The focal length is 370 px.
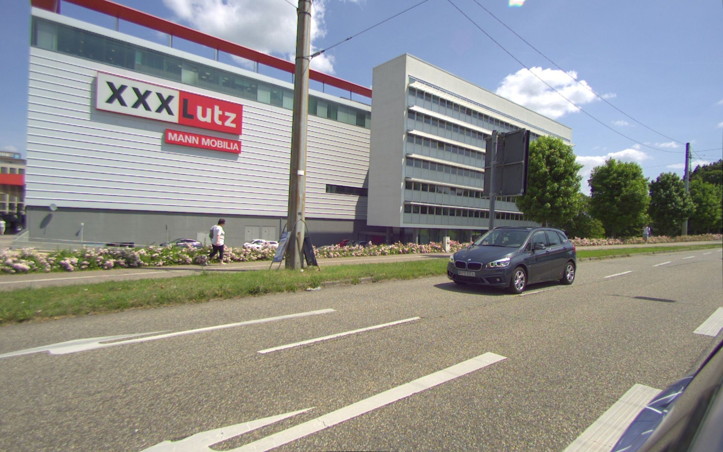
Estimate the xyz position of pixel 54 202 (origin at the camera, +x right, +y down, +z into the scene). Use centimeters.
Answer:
(-3486, -211, 4316)

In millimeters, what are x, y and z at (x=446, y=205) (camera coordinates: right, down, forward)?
(14114, -2502, 59109)

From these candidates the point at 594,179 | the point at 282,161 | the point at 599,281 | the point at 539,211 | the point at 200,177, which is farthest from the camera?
the point at 282,161

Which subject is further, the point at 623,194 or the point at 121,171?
the point at 121,171

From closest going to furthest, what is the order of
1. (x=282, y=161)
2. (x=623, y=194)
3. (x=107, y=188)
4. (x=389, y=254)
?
(x=389, y=254), (x=623, y=194), (x=107, y=188), (x=282, y=161)

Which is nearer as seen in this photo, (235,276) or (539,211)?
(235,276)

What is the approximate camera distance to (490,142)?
57.8ft

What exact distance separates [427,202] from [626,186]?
2652 centimetres

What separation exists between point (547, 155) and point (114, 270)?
27.8m

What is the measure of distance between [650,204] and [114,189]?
58961 mm

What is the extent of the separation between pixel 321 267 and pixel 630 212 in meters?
34.3

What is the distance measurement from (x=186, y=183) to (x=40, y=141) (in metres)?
15.9

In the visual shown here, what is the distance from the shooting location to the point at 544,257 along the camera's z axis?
30.7 ft

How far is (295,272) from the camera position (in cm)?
979

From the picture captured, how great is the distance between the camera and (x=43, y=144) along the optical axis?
42438 mm

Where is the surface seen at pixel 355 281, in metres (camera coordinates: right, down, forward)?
(-0.03, 1.52, 9.80)

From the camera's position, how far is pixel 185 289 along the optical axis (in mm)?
7456

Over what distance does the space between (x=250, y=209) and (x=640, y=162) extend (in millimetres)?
48789

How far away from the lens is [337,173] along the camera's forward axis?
68121 mm

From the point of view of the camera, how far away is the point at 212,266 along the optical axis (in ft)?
37.6

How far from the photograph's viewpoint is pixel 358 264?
470 inches

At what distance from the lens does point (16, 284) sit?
7563mm

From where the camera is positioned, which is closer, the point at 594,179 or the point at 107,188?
the point at 594,179
